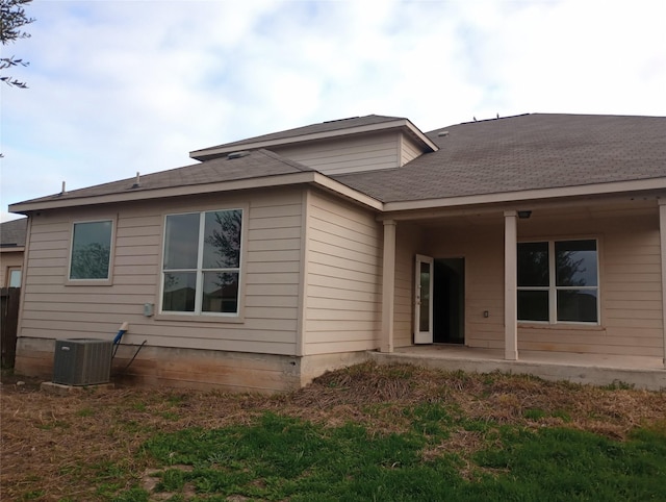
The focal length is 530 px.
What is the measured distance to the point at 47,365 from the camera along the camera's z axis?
9430 mm

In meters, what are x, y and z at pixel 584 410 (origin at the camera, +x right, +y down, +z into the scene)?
(2.74, 1.74, 5.81)

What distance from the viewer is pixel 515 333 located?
25.7ft

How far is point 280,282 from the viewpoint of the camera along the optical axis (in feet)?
24.3

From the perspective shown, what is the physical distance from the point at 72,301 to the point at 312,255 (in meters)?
4.75

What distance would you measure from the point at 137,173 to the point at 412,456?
6.94m

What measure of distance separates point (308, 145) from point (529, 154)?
16.0 feet

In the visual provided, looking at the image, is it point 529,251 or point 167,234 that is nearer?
point 167,234

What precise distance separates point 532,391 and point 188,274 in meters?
5.11

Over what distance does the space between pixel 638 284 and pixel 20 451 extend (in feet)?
30.5

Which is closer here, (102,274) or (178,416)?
(178,416)

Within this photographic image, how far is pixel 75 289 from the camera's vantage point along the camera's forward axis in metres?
9.34

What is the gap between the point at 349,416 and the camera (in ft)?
19.4

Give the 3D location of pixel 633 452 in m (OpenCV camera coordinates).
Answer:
(2.57, 1.72, 4.57)

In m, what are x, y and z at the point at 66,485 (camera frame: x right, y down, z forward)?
(-2.00, 1.76, 4.00)

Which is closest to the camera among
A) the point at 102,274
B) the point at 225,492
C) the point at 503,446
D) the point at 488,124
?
the point at 225,492

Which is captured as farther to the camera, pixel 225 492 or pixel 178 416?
pixel 178 416

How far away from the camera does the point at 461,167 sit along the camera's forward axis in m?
10.2

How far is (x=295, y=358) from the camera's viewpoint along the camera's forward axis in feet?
23.5

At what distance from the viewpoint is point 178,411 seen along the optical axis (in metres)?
6.40

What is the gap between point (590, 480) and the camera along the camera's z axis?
400cm

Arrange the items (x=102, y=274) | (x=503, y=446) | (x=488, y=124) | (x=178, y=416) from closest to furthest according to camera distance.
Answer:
(x=503, y=446), (x=178, y=416), (x=102, y=274), (x=488, y=124)

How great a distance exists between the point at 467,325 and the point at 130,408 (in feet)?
21.6
